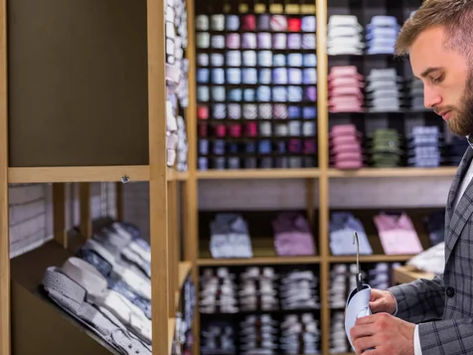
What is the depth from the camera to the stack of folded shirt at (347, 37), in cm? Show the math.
Opposite edges: (345, 15), (345, 54)
True size parallel to the image plane ≈ 30.4 cm
Apparent size = 54 - 15 = 39 px
Focal length ≈ 700 px
Depth = focal length * true size / apparent size = 700 * 30.4 / 39 = 545.6 cm
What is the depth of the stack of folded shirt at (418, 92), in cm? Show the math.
Opposite edges: (415, 78), (418, 110)
True size parallel to the image plane ≈ 25.1 cm
Apparent size = sqrt((418 - 415)^2 + (110 - 78)^2) = 32 px
Depth = focal length * true size / apparent size = 700 * 25.1 / 32 = 549.1 cm
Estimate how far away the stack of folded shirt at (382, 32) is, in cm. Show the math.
Opposite edges: (382, 15), (382, 53)
True size parallel to the image plane ≈ 29.7 cm
Apparent size = 53 - 15 = 38 px
Depth = focal length * true size / apparent size = 700 * 29.7 / 38 = 547.1 cm
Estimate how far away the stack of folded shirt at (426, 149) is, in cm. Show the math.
Opposite edges: (424, 126), (424, 167)
True size parallel to the image plane ≈ 31.8 cm
Apparent size = 167 - 126 = 41 px
Depth = focal length * true size / apparent size = 700 * 31.8 / 41 = 542.9 cm
